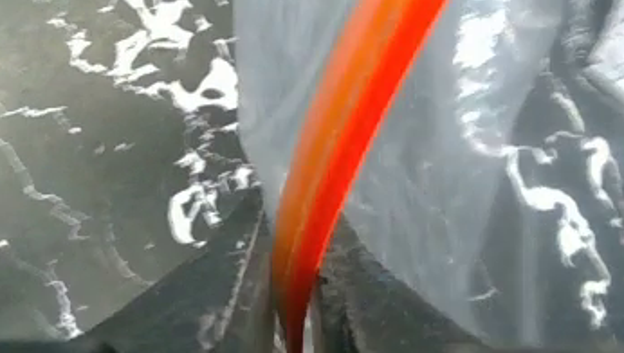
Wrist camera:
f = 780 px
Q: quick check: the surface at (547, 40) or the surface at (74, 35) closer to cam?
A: The surface at (74, 35).
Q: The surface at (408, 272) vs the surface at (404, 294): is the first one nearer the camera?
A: No.
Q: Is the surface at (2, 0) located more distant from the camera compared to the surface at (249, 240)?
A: Yes.
